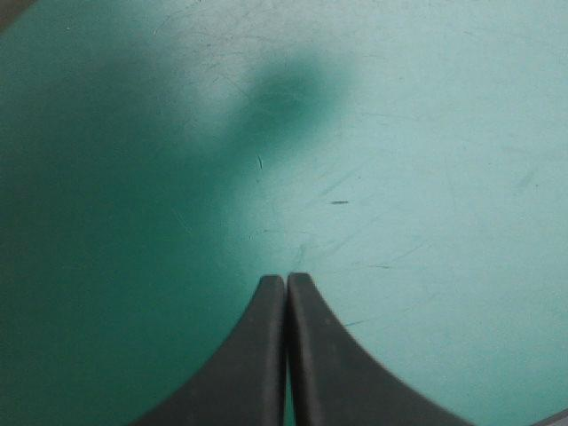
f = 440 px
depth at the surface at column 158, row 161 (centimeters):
25.2
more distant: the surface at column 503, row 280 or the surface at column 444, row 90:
surface at column 444, row 90
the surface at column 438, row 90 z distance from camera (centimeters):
25.6
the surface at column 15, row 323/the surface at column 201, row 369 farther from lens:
surface at column 15, row 323
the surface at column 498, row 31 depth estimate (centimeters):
26.8
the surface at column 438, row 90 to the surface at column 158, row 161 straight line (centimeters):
16.7
